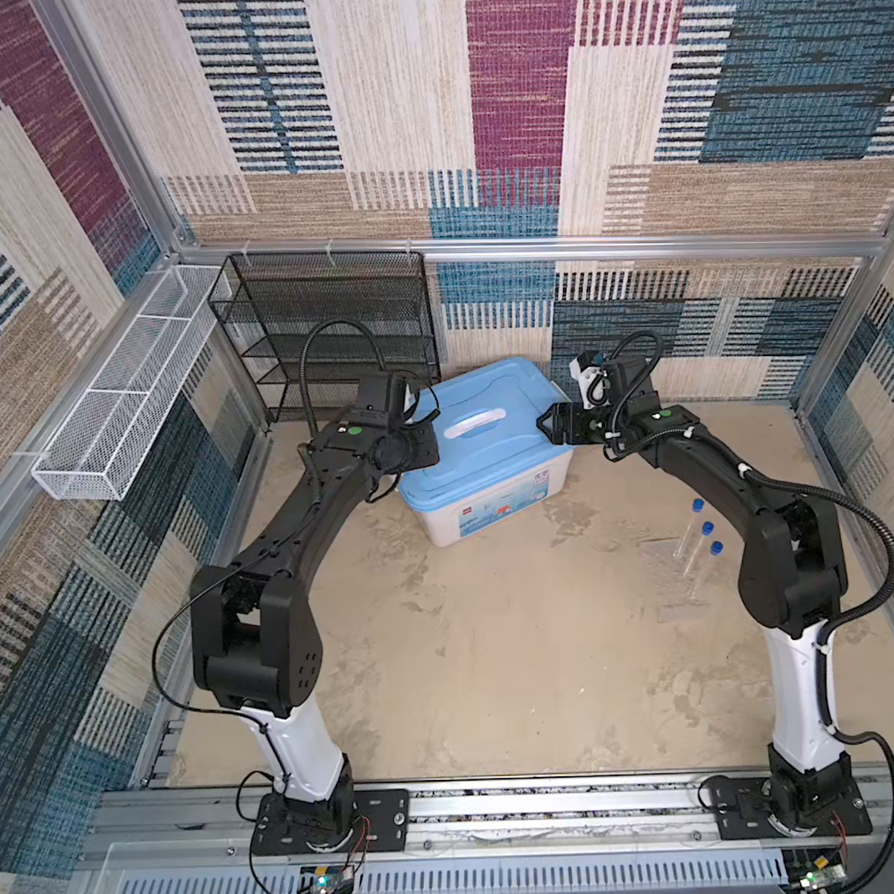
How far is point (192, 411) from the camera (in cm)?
100.8
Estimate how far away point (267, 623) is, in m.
0.471
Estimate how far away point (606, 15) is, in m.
0.731
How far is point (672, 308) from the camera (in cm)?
111.0
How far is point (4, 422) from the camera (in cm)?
63.2
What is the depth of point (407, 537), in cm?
103.3
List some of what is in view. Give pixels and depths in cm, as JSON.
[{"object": "aluminium base rail", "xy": [635, 839], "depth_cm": 73.0}, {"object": "white wire mesh basket", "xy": [104, 445], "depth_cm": 71.8}, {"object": "clear plastic tube rack", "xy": [679, 581], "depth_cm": 92.7}, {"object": "black wire shelf rack", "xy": [314, 325], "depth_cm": 72.6}]
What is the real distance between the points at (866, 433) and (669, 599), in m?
0.516
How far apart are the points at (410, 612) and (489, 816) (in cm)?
32.1
